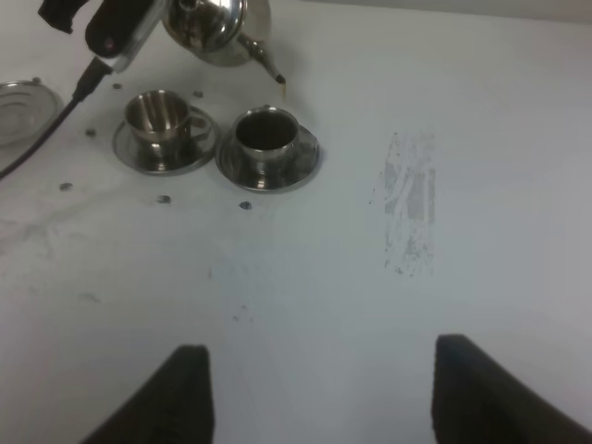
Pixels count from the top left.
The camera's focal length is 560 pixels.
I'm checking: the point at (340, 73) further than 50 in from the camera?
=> nope
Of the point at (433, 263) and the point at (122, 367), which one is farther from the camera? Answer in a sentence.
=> The point at (433, 263), it's more distant.
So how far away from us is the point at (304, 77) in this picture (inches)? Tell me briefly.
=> About 23.2 in from the camera.
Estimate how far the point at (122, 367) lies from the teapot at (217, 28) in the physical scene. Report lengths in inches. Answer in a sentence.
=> My estimate is 9.9 in.
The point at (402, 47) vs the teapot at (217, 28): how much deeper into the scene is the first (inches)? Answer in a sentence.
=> That's about 8.2 in.
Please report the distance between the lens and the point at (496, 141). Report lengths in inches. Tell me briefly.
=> Maybe 20.8 in.
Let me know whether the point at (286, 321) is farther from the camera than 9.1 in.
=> yep
